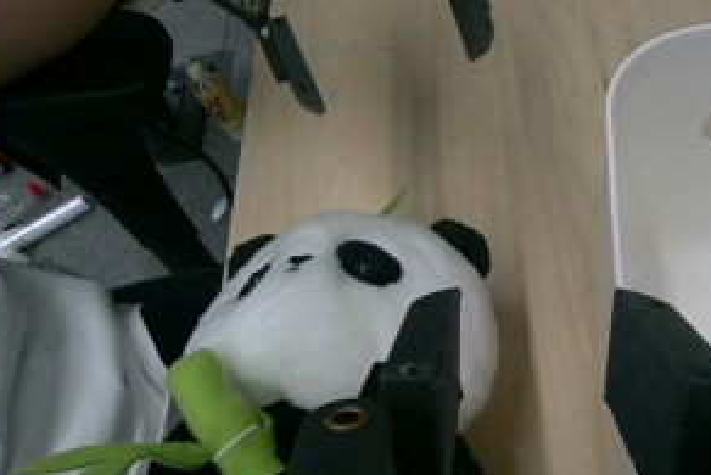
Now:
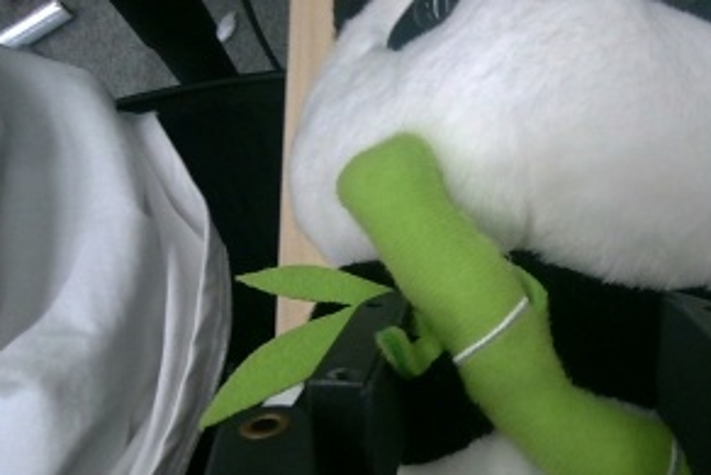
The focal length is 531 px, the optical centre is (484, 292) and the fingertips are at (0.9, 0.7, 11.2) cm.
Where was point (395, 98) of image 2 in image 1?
[220, 329]
